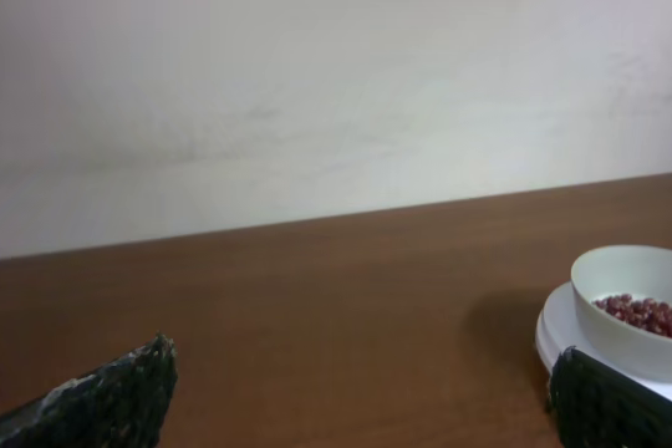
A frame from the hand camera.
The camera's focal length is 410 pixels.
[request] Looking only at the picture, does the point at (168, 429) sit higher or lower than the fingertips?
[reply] Lower
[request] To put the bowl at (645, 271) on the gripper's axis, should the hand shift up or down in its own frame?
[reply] Down
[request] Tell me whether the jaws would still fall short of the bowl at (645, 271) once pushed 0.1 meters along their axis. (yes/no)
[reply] Yes
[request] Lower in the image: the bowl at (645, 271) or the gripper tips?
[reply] The gripper tips
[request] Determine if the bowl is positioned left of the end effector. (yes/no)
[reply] No
